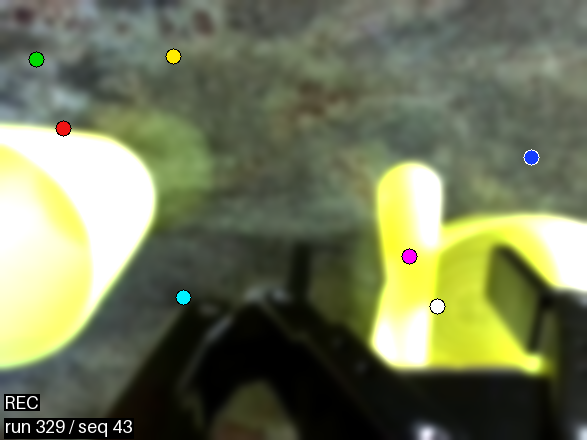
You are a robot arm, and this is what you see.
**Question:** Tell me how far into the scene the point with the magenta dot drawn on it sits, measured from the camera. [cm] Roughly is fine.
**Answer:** ~16 cm

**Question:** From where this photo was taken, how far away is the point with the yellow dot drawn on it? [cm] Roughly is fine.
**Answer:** ~20 cm

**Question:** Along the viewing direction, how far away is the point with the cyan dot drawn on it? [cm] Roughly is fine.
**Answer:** ~23 cm

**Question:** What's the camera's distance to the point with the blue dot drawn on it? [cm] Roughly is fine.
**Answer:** ~21 cm

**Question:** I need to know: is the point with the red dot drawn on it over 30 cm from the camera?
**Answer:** Nope

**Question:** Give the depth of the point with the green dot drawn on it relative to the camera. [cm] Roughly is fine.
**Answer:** ~20 cm

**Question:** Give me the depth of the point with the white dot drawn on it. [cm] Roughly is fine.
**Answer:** ~23 cm

